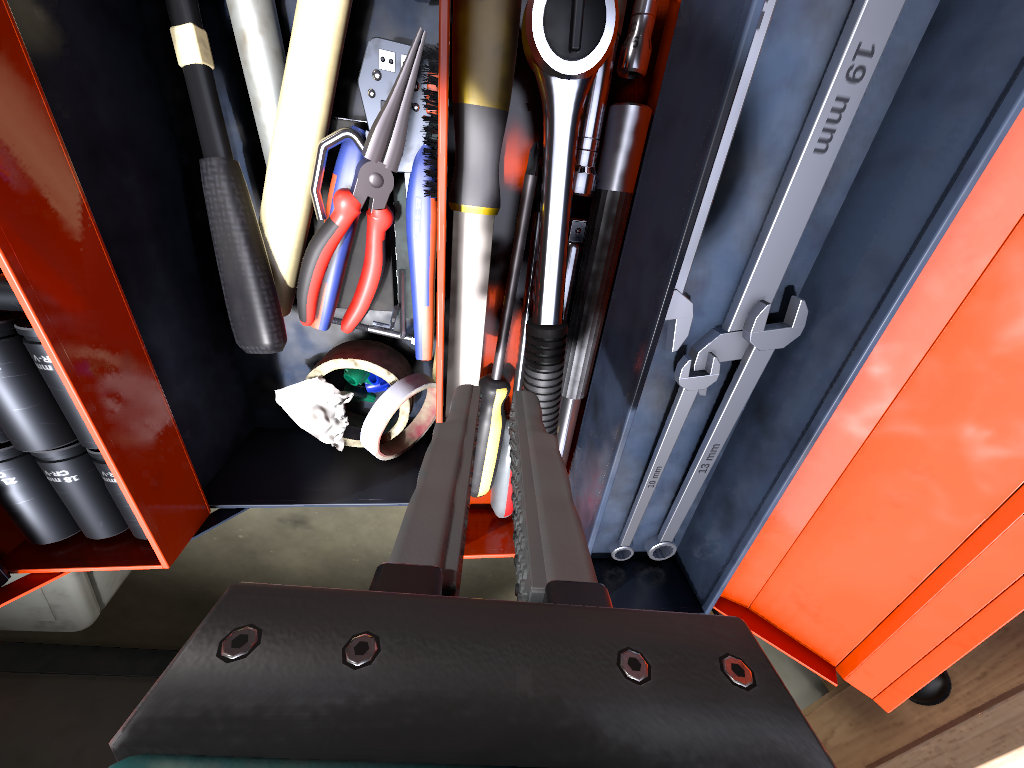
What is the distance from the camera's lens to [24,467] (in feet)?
0.686

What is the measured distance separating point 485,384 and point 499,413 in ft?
0.071

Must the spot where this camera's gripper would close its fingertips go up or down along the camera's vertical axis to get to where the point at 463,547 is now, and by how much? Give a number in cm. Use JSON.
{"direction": "down", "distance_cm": 2.7}

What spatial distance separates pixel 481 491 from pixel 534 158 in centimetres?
19.7

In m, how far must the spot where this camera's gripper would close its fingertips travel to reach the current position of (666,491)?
0.143

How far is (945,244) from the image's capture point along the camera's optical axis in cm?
14.4

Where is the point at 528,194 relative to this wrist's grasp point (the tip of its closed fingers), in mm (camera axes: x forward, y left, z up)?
(5, -15, 97)

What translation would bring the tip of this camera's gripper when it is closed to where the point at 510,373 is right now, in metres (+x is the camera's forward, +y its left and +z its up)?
(0.071, -0.006, 0.016)

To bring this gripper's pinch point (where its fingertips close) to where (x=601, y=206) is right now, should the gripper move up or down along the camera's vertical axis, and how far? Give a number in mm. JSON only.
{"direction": "up", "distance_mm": 96}

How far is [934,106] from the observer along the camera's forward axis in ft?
0.434

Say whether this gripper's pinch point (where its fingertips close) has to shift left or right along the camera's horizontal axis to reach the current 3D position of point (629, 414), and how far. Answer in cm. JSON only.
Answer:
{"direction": "right", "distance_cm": 5.6}

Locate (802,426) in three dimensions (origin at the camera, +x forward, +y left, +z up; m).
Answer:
(0.178, -0.139, -0.020)

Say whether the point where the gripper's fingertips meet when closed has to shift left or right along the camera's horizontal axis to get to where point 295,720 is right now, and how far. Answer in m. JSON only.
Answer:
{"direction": "left", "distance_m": 0.017}

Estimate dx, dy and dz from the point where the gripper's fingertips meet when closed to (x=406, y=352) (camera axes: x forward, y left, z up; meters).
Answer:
(0.164, 0.087, 0.037)

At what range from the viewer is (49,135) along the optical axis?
0.156 m

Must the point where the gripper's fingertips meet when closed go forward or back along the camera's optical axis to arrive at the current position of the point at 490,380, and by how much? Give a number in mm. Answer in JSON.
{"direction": "forward", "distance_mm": 50}

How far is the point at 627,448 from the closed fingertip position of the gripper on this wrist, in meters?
0.096

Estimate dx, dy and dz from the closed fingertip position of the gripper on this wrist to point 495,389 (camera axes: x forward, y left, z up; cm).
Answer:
(4.8, 0.2, 0.6)

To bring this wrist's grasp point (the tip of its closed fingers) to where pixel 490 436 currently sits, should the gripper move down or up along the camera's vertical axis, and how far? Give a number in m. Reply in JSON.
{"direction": "down", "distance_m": 0.023}
